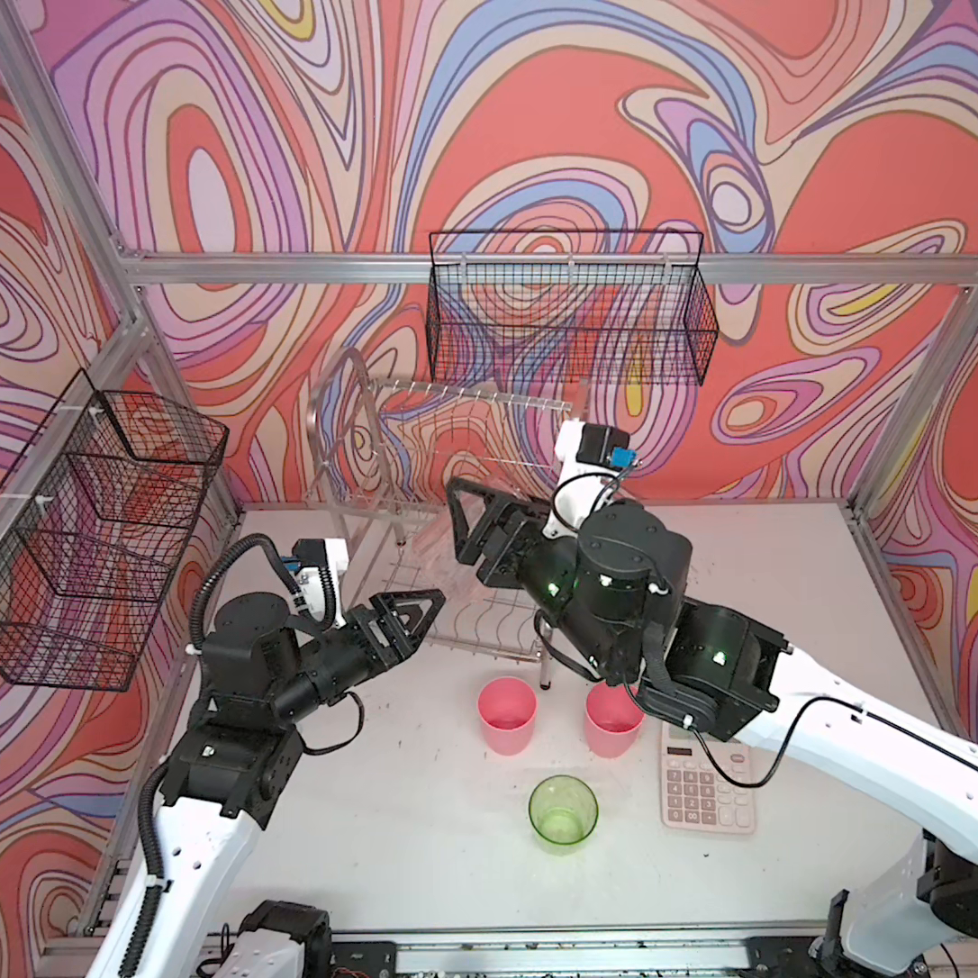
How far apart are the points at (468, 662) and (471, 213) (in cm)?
62.4
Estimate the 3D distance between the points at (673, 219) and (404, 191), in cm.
36.7
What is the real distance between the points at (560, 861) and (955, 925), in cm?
45.4
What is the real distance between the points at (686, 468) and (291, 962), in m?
0.98
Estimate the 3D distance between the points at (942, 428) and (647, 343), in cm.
49.6
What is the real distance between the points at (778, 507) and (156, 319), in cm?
110.8
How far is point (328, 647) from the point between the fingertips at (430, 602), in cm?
12.7
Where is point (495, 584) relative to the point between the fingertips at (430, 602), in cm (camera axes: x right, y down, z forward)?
7.5, -2.4, -17.8
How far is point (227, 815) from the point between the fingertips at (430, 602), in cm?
28.3
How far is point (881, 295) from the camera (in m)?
0.99
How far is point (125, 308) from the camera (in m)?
0.94
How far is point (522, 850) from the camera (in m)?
0.84
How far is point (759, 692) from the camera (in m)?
0.43
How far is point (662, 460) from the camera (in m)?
1.22
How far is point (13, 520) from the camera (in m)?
0.69
